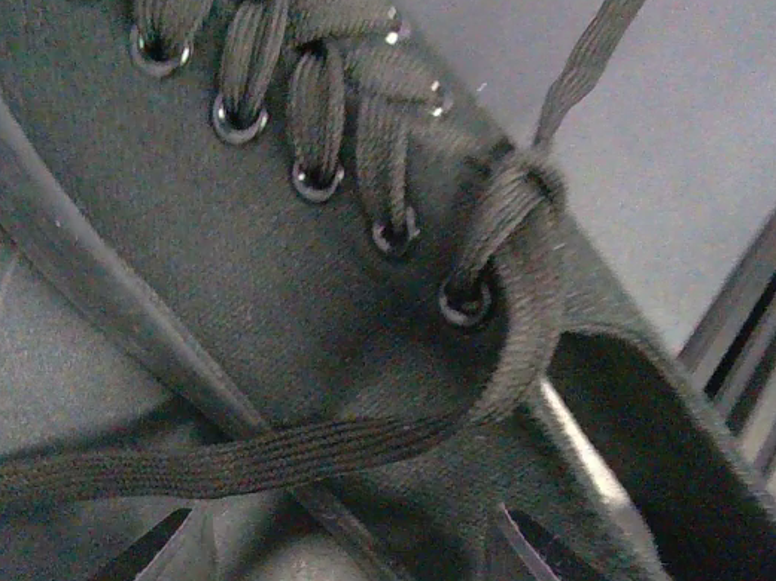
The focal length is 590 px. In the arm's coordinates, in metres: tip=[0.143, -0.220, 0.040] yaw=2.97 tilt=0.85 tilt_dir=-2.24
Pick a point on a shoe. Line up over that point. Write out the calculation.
Shoe: at (240, 167)
Spot straight below the gripper: (273, 532)
Offset right in the image ≈ -0.024 m
Offset up in the image ≈ 0.059 m
Image right, in the arm's axes = (cos(yaw), sin(yaw)) = (cos(2.97), sin(2.97)) = (-0.985, 0.171)
Image up, in the arm's axes = (-sin(yaw), cos(yaw)) = (-0.171, -0.985)
Move = offset right × image right + offset up × image up = -0.024 × (-0.985, 0.171) + 0.059 × (-0.171, -0.985) = (0.014, -0.062) m
New position = tip + move = (0.143, -0.220) + (0.014, -0.062) = (0.157, -0.282) m
Length of the move = √(0.014² + (-0.062)²) = 0.064 m
Lined up already (within 0.02 m)? 0.064 ≥ 0.02, so no
